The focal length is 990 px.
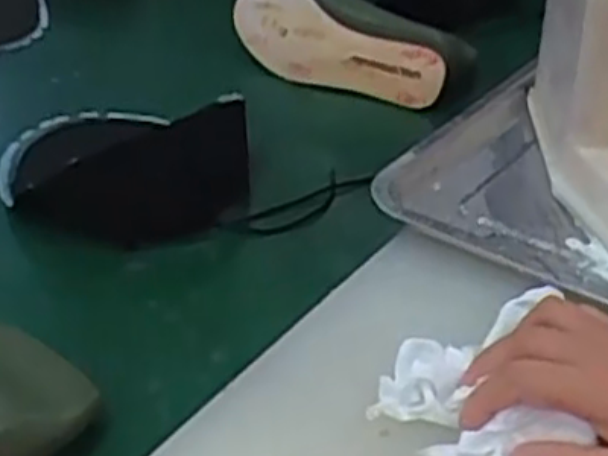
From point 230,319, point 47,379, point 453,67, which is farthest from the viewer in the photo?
point 453,67

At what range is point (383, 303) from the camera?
23.84 inches

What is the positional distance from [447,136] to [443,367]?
24.5 cm

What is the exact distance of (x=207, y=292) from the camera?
0.717 metres

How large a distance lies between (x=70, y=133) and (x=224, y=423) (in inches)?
16.49

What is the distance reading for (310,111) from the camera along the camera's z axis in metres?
0.943

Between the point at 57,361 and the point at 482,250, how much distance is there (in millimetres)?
268

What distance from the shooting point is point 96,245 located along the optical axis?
75.7cm

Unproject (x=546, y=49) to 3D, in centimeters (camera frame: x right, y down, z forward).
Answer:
(17.9, -13.2, 72.2)

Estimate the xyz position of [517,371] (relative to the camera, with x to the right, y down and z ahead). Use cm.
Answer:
(10.6, 7.1, 48.4)

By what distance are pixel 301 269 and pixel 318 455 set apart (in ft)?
0.790

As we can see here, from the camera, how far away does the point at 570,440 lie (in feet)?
1.571

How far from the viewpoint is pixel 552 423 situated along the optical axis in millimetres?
483

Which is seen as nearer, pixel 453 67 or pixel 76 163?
pixel 76 163

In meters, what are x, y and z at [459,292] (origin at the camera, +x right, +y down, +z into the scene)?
(0.094, 0.039, 0.594)

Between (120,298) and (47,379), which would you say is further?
(120,298)

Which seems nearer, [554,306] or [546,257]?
[554,306]

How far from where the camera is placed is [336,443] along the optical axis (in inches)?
20.50

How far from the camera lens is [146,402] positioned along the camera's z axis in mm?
623

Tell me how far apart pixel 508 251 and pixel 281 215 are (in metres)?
0.202

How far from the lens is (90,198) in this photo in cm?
75.1

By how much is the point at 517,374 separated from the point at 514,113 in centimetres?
34.6

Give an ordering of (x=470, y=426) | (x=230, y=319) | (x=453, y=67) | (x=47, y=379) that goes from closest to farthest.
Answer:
(x=470, y=426)
(x=47, y=379)
(x=230, y=319)
(x=453, y=67)
